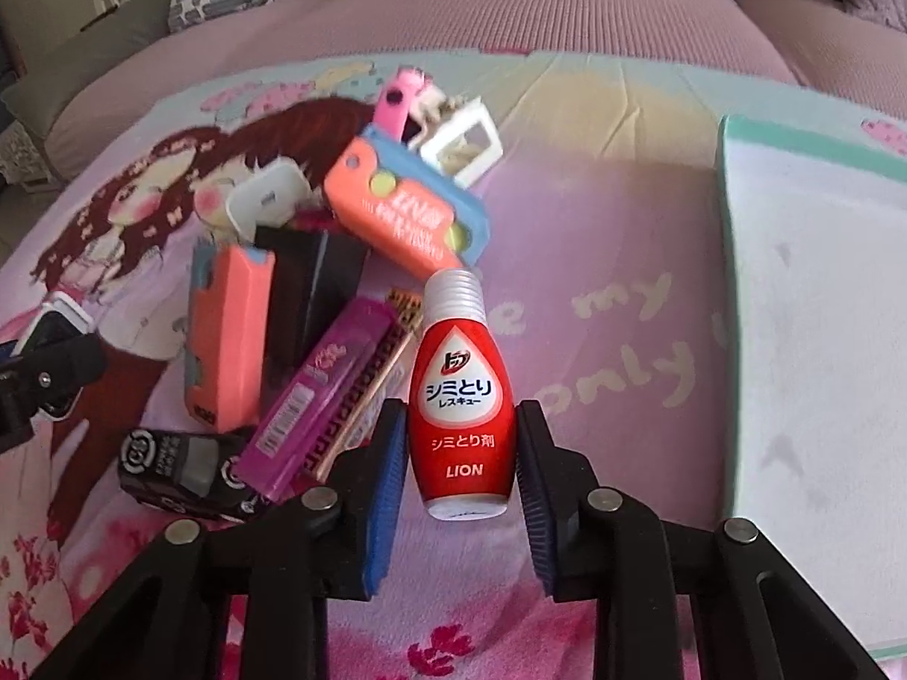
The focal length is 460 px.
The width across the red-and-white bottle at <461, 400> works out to 2.5 cm.
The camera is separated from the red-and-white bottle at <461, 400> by 10.6 cm.
